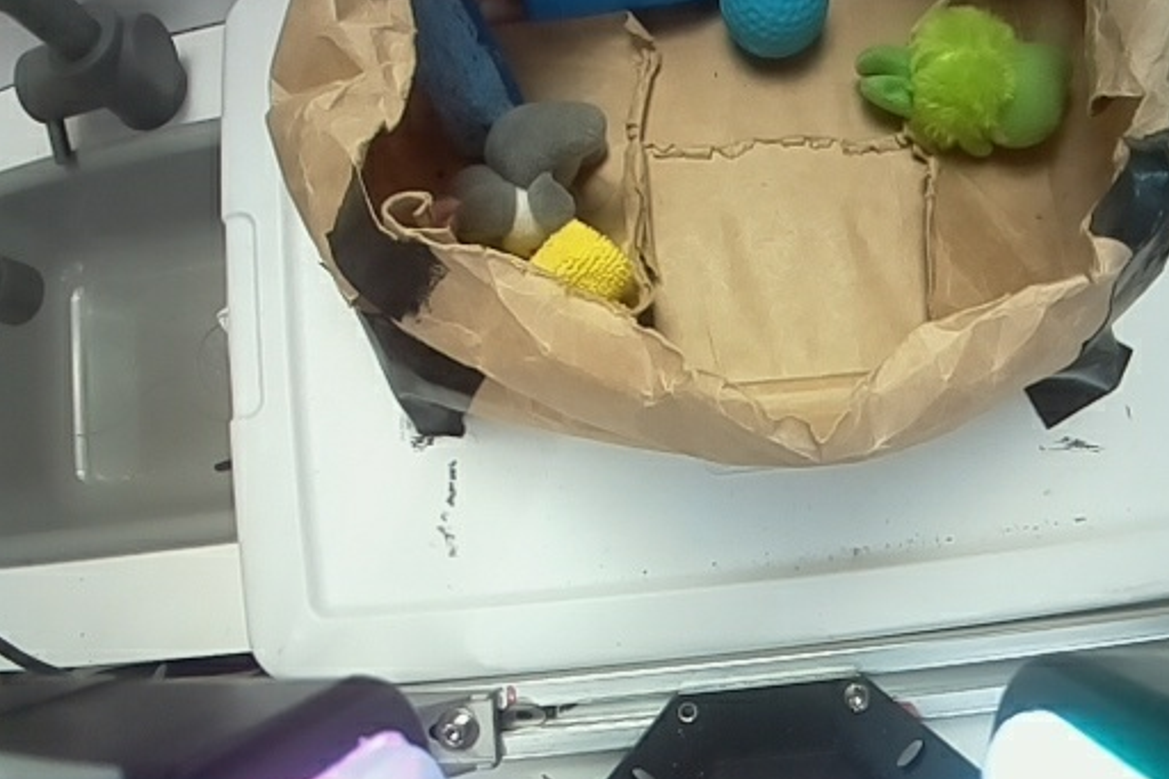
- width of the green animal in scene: 2.5 inches
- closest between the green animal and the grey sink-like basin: The green animal
